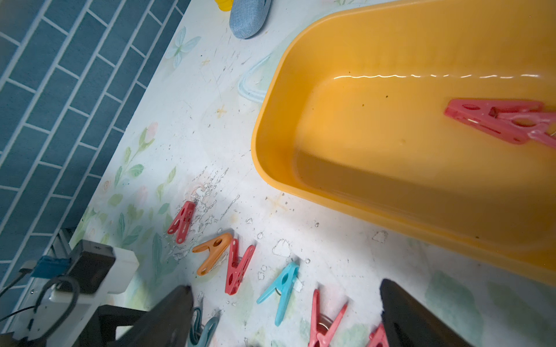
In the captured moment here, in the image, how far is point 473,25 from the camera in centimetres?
14.9

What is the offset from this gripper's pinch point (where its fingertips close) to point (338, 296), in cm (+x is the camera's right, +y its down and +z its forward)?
(5.3, 5.1, 8.7)

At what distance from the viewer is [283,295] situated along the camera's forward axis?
0.193 meters

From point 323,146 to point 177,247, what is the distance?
249 millimetres

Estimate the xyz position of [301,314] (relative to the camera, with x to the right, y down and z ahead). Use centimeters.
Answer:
(2.1, 12.3, 19.2)

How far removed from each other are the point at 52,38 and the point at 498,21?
2.191 feet

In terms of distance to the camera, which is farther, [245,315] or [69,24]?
[69,24]

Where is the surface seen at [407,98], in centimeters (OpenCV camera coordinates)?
(12.8, -7.7, 19.8)

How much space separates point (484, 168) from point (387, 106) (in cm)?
9.5

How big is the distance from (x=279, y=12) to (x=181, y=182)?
0.312 meters

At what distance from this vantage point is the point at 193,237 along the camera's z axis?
11.06 inches

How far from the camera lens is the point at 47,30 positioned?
0.375 metres

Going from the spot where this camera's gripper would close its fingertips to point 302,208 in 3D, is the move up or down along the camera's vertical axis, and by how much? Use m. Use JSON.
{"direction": "up", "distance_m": 0.021}

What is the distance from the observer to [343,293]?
18.1 centimetres

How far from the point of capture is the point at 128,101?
505 millimetres

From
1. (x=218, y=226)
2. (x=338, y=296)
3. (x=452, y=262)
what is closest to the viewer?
(x=452, y=262)

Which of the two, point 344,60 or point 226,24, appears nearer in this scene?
point 344,60

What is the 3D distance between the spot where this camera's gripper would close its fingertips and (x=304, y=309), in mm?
121

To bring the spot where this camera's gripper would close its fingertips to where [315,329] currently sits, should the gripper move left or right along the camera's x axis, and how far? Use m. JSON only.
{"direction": "right", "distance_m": 0.030}

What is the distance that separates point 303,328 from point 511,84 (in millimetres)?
273

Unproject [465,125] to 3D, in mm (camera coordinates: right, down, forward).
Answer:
(162, -45, 171)

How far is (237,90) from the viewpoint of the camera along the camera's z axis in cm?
32.3

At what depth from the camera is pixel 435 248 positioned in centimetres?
16.1

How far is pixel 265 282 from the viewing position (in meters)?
0.217

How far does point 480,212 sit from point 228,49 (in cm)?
41.9

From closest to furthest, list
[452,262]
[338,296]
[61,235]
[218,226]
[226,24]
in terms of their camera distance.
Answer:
1. [452,262]
2. [338,296]
3. [218,226]
4. [226,24]
5. [61,235]

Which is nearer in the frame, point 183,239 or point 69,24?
point 183,239
